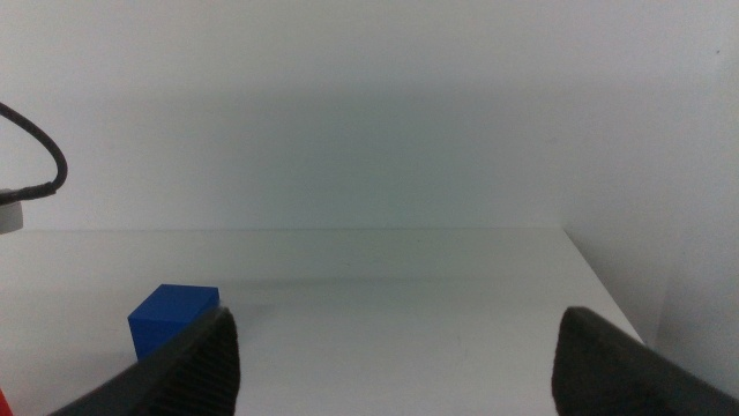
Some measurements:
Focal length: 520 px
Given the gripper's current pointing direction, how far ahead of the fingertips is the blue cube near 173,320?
9.2 inches.

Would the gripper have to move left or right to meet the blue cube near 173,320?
Left.

